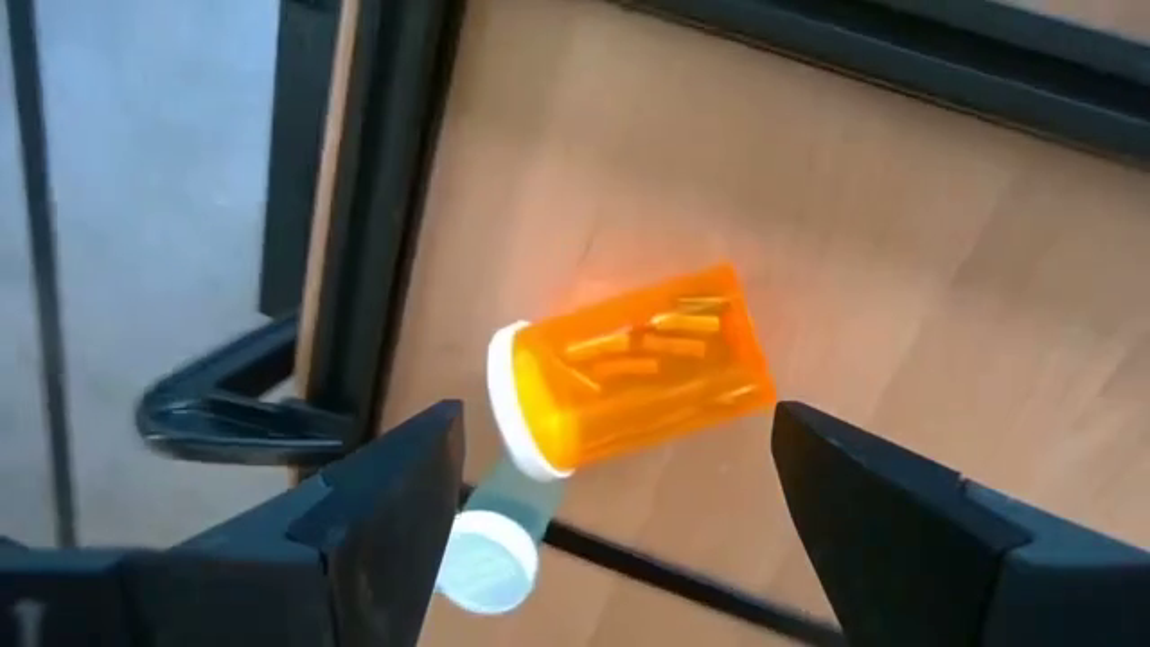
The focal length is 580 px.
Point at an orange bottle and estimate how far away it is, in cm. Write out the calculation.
Position in the image: (633, 371)
Opposite edges: (494, 415), (751, 327)
Apparent span = √((751 − 494)² + (415 − 327)²) = 272 px
Real span ≈ 7.6 cm
Distance = focal length × real span / apparent span = 580 × 7.6 / 272 = 16.2 cm
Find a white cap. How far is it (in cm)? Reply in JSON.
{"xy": [489, 567], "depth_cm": 14.4}
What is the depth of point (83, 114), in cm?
119.4
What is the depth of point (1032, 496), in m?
0.160
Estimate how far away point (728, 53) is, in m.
0.144
